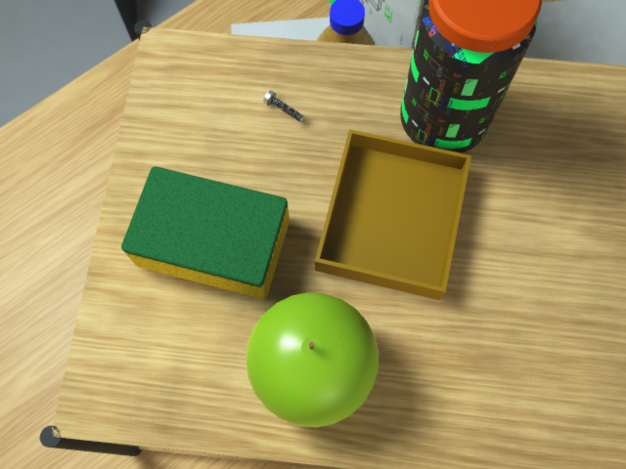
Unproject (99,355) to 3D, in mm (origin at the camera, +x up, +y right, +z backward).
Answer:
(-81, -143, -449)

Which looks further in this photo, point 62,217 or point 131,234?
point 62,217

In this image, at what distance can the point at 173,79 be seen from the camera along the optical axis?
52.1cm

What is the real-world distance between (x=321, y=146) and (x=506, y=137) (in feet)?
0.454

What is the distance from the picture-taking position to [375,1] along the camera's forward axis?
26.63 inches

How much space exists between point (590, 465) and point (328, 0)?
0.590 m

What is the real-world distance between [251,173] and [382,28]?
285 millimetres

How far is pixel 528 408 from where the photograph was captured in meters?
0.434

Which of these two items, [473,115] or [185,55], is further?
[185,55]

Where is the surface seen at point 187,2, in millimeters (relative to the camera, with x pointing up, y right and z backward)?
(592, -320, -1709)

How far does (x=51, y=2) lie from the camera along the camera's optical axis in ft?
5.619

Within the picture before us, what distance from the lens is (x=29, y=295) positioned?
2.231 feet

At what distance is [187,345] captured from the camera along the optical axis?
1.478 ft

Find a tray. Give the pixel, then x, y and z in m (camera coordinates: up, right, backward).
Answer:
[394, 214], at (0.014, 0.058, -0.478)

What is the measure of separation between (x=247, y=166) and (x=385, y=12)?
0.885 feet

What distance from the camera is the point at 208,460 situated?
62.4 centimetres

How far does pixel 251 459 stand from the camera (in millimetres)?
612

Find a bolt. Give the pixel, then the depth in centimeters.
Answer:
[282, 106], 50.3 centimeters
